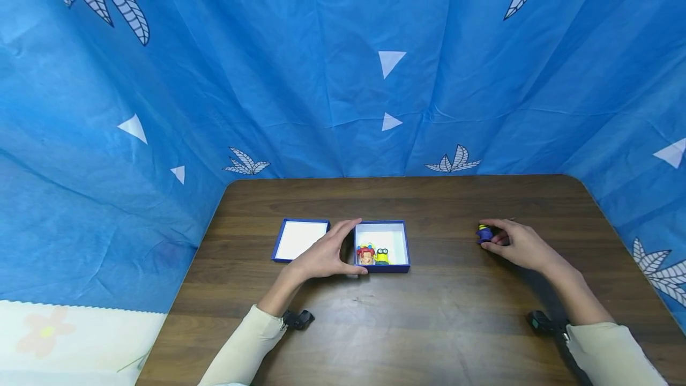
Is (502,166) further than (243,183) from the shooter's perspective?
No

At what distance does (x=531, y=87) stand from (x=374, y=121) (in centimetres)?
30.7

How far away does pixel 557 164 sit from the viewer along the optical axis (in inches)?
25.37

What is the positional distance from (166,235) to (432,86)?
0.679 meters

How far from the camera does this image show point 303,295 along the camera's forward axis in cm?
54.9

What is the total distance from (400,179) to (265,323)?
516 mm

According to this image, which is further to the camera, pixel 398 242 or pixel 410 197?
pixel 410 197

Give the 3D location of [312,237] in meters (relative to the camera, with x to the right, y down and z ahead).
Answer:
(-0.076, 0.118, 0.593)

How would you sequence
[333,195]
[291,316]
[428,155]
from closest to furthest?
[291,316] → [428,155] → [333,195]

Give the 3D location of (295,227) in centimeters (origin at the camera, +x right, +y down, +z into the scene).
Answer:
(-12.3, 9.7, 63.3)

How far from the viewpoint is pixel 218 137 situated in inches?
25.16

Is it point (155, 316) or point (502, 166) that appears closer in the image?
point (155, 316)

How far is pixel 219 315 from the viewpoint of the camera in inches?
21.31

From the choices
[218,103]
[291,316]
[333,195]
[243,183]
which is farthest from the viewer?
[243,183]

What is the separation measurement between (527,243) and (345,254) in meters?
0.370

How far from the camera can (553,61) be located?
43.2cm

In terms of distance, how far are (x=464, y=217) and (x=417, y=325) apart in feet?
0.987

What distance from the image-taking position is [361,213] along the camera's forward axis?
0.664 metres

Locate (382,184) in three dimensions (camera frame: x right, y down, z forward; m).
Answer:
(0.112, -0.028, 0.710)

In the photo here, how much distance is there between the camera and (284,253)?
590 millimetres

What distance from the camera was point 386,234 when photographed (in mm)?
607

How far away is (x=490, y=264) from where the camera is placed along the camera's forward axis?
544mm

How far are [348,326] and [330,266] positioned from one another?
141mm
